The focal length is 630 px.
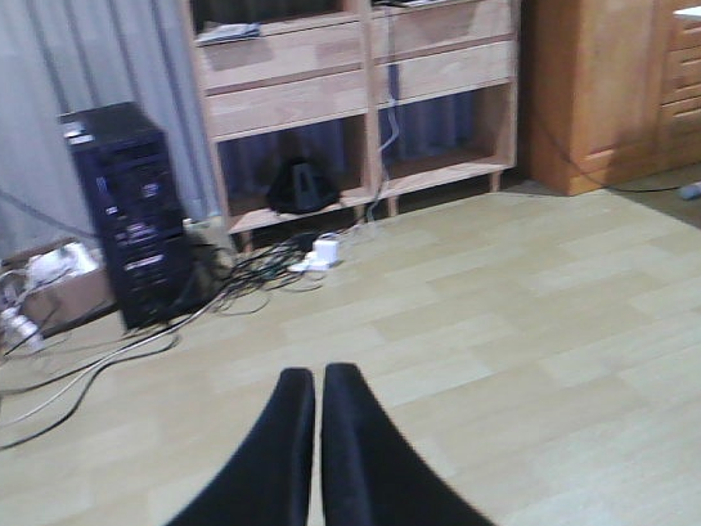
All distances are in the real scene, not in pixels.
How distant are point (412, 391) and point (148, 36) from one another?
1.619 m

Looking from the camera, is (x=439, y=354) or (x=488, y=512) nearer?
(x=488, y=512)

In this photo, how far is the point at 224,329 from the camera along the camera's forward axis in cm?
190.0

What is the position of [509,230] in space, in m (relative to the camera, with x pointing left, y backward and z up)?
(-0.563, -2.293, 0.114)

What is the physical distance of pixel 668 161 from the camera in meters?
2.608

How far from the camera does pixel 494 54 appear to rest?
232.6 centimetres

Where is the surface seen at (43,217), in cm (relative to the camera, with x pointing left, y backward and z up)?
(115.3, -234.8, 16.9)

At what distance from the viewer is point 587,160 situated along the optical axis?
2453 mm

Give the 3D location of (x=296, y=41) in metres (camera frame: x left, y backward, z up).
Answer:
(0.177, -2.067, 0.723)

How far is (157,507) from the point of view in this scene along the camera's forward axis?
4.311ft

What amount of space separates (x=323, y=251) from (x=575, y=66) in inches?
43.18

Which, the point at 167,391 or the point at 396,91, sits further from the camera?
the point at 396,91

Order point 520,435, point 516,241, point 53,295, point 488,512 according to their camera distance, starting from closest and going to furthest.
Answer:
point 488,512 → point 520,435 → point 53,295 → point 516,241

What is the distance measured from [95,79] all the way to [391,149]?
1219 millimetres

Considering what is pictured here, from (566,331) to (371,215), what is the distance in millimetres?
975

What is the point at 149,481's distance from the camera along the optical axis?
138.1 centimetres

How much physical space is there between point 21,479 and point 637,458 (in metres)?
1.320

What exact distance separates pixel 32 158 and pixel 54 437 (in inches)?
46.87

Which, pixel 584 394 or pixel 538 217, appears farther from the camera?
pixel 538 217

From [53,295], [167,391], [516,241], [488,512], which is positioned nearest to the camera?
[488,512]

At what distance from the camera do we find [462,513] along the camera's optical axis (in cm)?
7.3

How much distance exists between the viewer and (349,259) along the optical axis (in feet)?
7.293

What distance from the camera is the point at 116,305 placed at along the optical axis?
2044 millimetres
